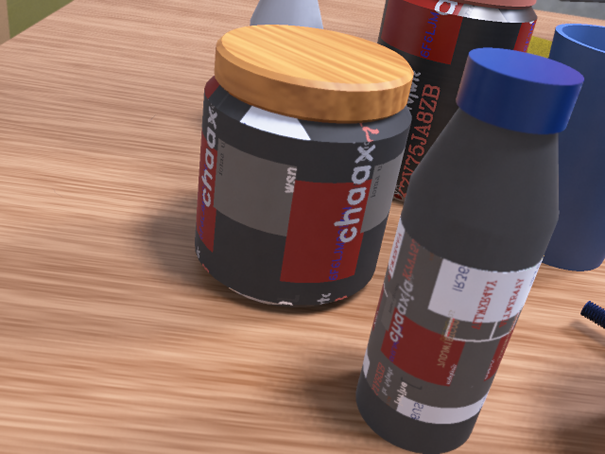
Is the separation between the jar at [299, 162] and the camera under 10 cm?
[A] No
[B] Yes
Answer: A
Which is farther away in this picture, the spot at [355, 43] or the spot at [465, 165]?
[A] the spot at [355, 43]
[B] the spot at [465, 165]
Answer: A
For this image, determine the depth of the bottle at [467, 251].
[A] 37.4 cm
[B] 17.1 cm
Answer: B
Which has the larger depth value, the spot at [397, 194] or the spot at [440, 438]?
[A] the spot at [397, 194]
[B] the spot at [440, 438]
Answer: A
